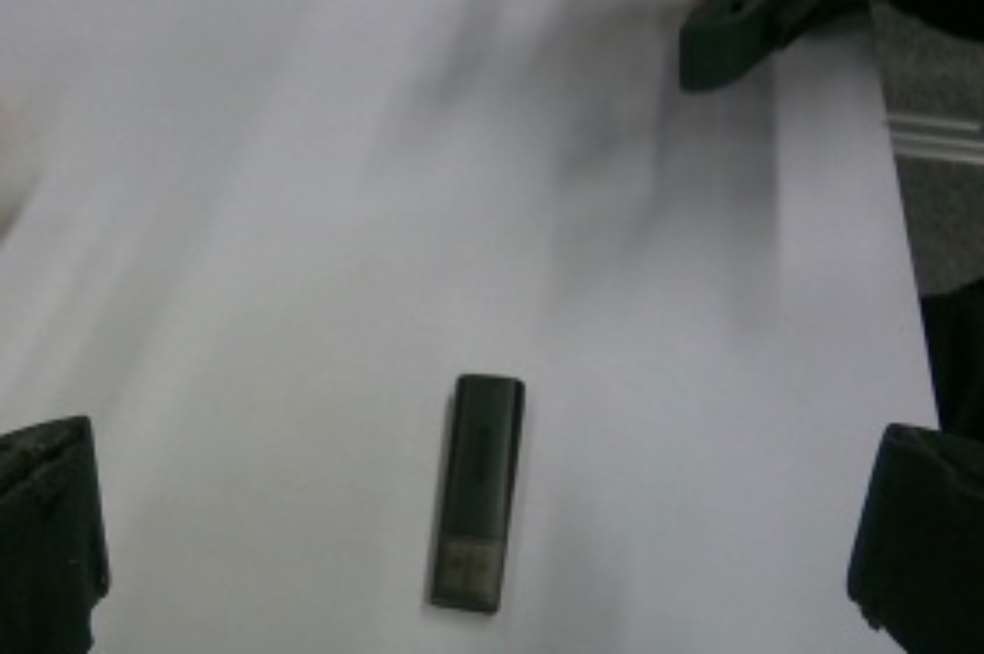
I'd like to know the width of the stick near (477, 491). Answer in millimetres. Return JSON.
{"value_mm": 17}

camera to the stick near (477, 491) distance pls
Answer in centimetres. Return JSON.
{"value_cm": 18.6}

